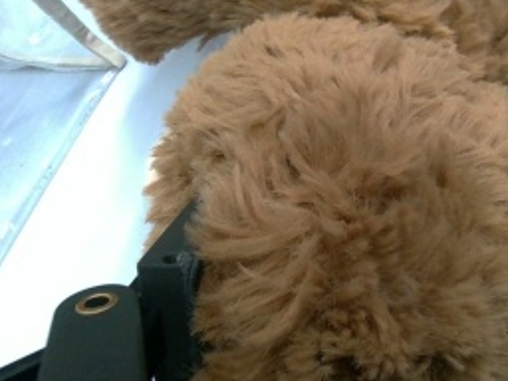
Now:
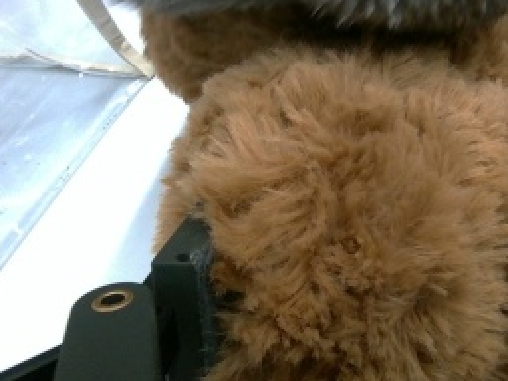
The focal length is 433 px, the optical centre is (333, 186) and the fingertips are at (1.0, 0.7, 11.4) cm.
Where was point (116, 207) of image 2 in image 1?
[100, 200]
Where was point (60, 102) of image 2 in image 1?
[36, 100]
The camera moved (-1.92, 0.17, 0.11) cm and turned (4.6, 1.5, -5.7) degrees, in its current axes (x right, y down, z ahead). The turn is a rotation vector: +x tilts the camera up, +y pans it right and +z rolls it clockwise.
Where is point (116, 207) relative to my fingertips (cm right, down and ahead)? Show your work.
Match in image 1: (100, 200)
Lens distortion: small
With the camera's turn undone = (100, 200) rotated by (-4.6, -1.5, 5.7) degrees = (82, 211)
Parallax in x = 82 - 116 = -34 px
Pixels from centre = 82 - 333 = -251 px
Depth = (focal length * move right - pixels from centre * move ahead) / parallax = (433 * (-1.92) - (-251) * 0.11) / (-34) = (-831.36 - (-27.61)) / (-34) = -803.75 / (-34) = 23.6 cm
Right of the camera ~ -12.0 cm
Down from the camera ~ 1.1 cm
Offset = (right, down, depth) - fingertips = (-12.0, 1.1, 23.6) - (1.0, 0.7, 11.4) = (-13.0, 0.4, 12.2) cm
Between the fingers? no
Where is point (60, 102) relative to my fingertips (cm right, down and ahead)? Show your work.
Match in image 1: (36, 100)
Lens distortion: small
With the camera's turn undone = (36, 100) rotated by (-4.6, -1.5, 5.7) degrees = (32, 105)
Parallax in x = 32 - 60 = -28 px
Pixels from centre = 32 - 333 = -301 px
Depth = (focal length * move right - pixels from centre * move ahead) / parallax = (433 * (-1.92) - (-301) * 0.11) / (-28) = (-831.36 - (-33.11)) / (-28) = -798.25 / (-28) = 28.5 cm
Right of the camera ~ -18.2 cm
Down from the camera ~ -5.6 cm
Offset = (right, down, depth) - fingertips = (-18.2, -5.6, 28.5) - (1.0, 0.7, 11.4) = (-19.2, -6.3, 17.1) cm
Between the fingers? no
